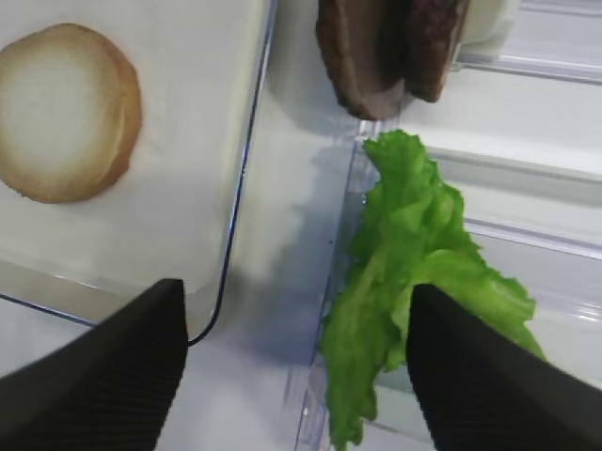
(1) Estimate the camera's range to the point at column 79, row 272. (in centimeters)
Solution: About 27.4 cm
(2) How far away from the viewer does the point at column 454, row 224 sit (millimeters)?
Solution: About 134 mm
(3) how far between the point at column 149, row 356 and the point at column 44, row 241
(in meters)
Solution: About 0.221 m
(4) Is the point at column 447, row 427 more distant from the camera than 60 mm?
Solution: Yes
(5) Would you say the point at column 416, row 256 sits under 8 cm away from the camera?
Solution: No
